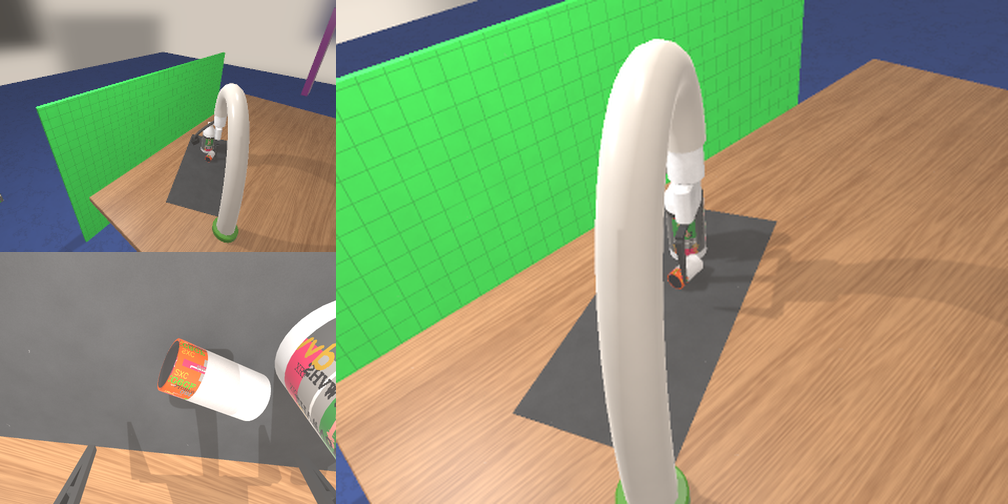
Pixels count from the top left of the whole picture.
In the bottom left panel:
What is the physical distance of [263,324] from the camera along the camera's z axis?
118 millimetres

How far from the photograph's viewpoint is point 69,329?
0.402ft

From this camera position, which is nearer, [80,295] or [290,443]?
[80,295]

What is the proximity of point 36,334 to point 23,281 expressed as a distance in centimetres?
3.2

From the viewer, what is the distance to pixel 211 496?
26.1cm

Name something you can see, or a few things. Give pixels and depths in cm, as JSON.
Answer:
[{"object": "battery", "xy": [214, 381], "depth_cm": 10.6}]

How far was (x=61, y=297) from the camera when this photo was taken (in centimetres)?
11.1

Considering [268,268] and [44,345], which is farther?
[44,345]

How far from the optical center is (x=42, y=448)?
0.666 ft

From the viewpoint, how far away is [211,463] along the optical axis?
0.213 m

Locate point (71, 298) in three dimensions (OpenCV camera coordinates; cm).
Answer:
(-5.5, -4.5, 11.1)

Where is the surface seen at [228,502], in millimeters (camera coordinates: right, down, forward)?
(83, 171, 270)

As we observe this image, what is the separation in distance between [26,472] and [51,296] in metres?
0.226

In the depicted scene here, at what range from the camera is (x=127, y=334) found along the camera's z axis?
0.406 feet

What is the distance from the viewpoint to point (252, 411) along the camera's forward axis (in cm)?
11.5

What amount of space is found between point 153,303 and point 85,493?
0.270 metres

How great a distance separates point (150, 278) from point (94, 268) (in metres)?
0.029

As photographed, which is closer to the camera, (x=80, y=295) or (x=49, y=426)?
(x=80, y=295)
